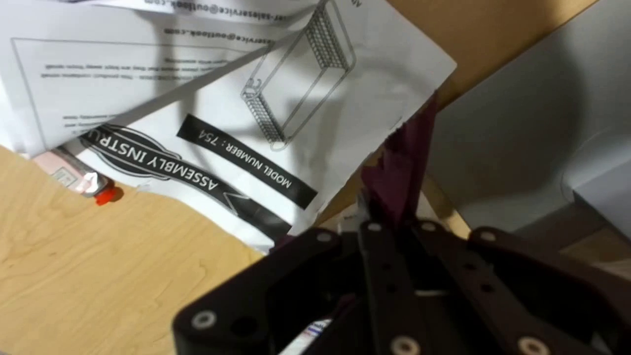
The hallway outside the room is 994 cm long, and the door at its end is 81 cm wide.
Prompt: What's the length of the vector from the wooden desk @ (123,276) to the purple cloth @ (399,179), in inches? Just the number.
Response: 12.0

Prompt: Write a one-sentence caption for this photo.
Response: A black robot gripper works above a wooden surface scattered with printed papers.

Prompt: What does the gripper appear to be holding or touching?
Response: A dark purple cloth

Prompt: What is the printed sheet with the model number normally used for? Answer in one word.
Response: Assembly

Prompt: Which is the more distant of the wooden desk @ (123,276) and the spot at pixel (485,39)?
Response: wooden desk @ (123,276)

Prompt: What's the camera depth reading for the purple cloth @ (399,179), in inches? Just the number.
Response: 5.7

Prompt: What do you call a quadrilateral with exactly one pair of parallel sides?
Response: It is called a trapezoid, or a trapezium in British English.

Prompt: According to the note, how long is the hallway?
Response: 994 cm

